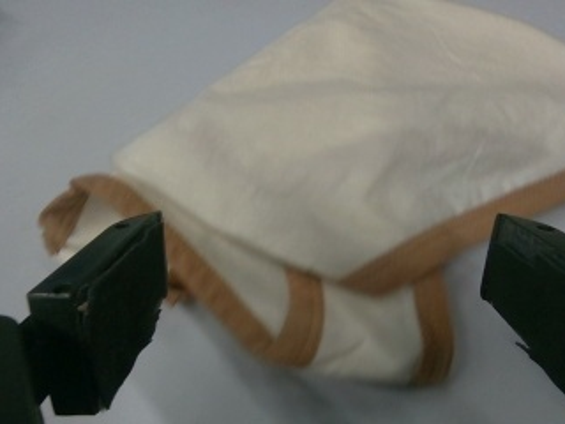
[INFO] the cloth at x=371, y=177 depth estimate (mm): 166
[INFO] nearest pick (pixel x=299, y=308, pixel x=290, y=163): pixel x=299, y=308
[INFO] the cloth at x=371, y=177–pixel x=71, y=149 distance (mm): 154
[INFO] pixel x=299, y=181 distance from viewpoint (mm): 169
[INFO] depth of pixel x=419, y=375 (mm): 122
